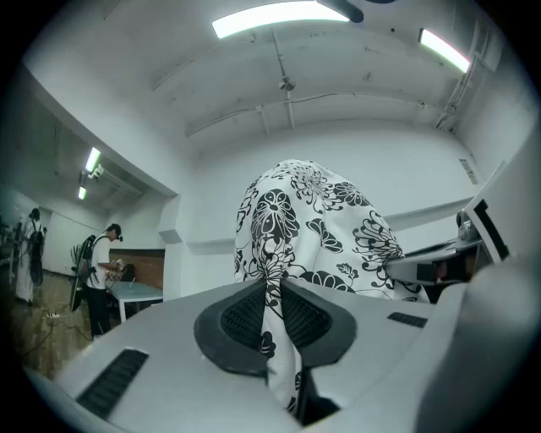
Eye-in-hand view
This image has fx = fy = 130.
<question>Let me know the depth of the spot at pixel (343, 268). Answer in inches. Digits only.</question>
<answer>5.6</answer>
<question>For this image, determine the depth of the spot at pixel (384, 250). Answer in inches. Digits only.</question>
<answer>5.8</answer>
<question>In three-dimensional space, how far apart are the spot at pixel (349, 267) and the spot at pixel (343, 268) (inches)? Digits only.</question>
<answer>0.4</answer>
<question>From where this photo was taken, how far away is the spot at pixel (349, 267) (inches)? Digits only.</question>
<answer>5.7</answer>
